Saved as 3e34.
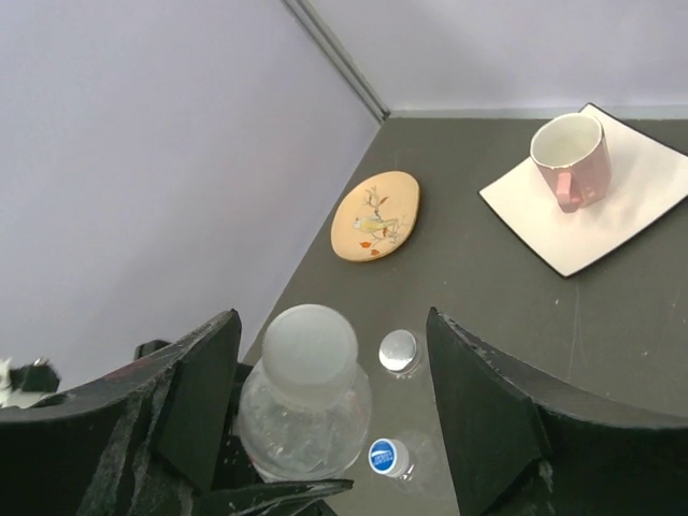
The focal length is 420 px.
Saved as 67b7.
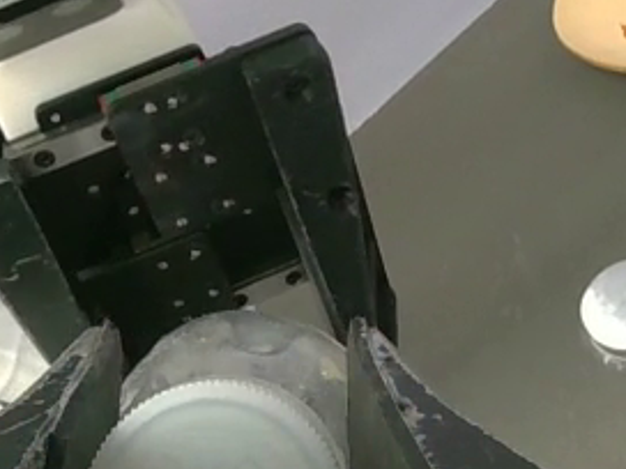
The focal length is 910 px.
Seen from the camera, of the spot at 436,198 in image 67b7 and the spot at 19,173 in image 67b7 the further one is the spot at 436,198 in image 67b7.
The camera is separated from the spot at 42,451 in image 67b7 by 3.6 inches.
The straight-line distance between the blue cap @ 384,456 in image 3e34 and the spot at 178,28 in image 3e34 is 28.3 inches.
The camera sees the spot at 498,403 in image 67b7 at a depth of 25.3 inches.
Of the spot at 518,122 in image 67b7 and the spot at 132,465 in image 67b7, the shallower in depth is the spot at 132,465 in image 67b7.
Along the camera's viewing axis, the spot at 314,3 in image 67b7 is 32.8 inches out.
